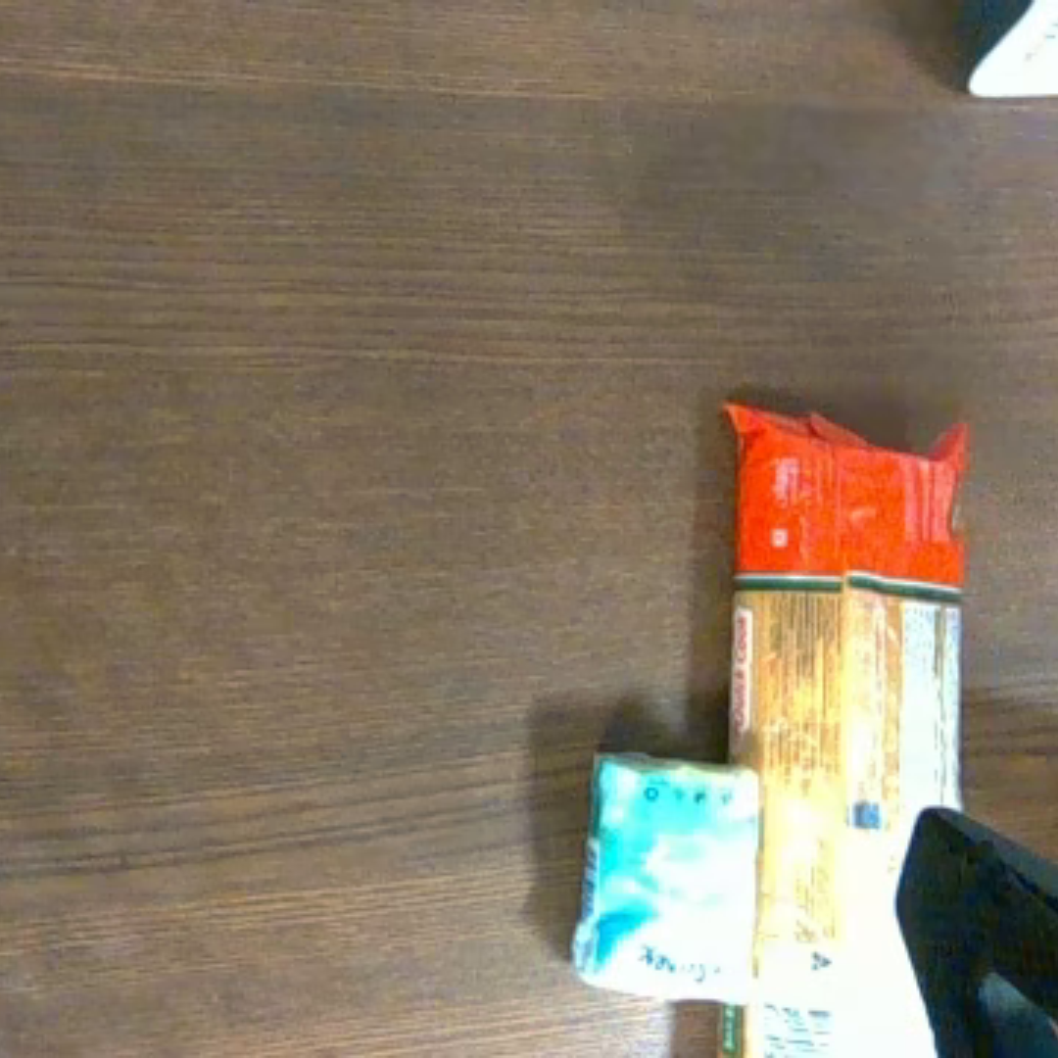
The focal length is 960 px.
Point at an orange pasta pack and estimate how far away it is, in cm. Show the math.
Pixel: (850, 542)
Opposite edges: (731, 731), (957, 734)
Size in the image = √((957 - 731)² + (734 - 731)²) = 226 px
True size ≈ 7.7 cm
Distance = focal length · true size / size in the image = 960 · 7.7 / 226 = 32.7 cm
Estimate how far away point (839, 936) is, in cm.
31.4
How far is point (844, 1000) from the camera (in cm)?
31.4
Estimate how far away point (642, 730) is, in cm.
34.7
